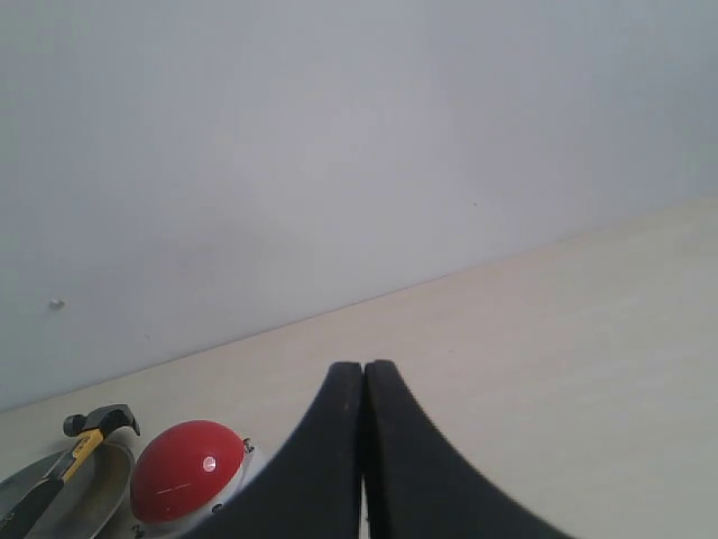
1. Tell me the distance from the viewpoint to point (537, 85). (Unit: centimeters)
58.1 centimeters.
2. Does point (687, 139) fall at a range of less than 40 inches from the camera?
Yes.
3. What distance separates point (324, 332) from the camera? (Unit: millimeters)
654 millimeters.
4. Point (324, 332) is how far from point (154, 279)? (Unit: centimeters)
22.0 centimeters.
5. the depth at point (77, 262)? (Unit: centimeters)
67.0 centimeters.
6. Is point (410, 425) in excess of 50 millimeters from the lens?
Yes.
